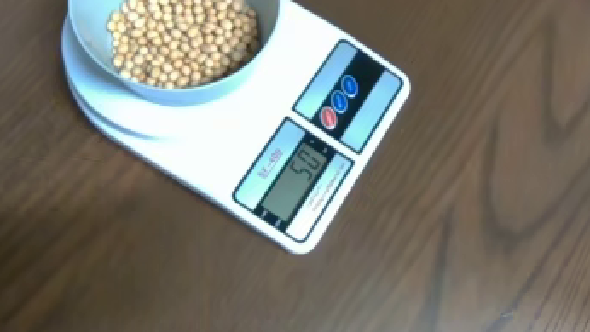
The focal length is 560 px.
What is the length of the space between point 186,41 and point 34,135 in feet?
0.406

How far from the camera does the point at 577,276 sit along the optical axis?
0.371 metres

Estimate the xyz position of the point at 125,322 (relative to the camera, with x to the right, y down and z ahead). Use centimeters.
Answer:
(-10.4, 9.7, 34.2)

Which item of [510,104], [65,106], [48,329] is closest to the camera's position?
[48,329]

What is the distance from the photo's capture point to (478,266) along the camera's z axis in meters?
0.369

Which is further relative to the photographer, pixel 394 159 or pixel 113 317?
pixel 394 159

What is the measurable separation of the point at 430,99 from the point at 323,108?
0.287ft

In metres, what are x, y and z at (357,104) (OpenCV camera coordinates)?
(0.044, -0.042, 0.385)

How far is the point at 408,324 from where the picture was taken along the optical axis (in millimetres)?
352

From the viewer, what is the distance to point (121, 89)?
0.351 m

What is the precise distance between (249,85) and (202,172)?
0.065 m

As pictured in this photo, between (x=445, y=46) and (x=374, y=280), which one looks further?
(x=445, y=46)

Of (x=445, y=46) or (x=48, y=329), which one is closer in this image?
(x=48, y=329)

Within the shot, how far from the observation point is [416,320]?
35.4 cm

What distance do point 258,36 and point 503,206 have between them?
0.206 metres

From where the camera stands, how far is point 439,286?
362 millimetres

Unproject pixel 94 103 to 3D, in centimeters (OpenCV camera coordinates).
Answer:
(-12.3, -3.9, 35.1)

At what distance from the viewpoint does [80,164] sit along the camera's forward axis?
14.78 inches

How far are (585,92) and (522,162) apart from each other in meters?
0.085

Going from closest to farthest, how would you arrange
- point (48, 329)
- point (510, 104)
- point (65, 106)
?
point (48, 329) → point (65, 106) → point (510, 104)

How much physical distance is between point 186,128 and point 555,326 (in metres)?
0.275

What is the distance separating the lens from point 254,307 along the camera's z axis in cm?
35.0

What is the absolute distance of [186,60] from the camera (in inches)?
13.76
